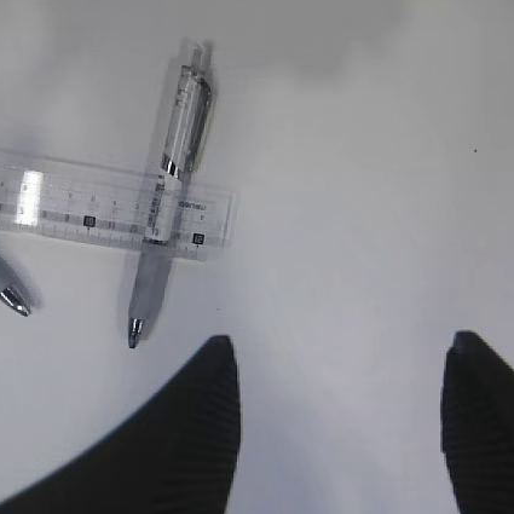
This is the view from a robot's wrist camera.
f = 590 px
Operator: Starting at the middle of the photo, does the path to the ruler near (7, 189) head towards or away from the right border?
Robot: Away from
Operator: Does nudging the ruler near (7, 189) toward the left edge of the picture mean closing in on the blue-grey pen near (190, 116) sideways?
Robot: No
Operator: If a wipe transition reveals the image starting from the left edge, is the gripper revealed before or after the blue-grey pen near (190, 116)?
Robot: After
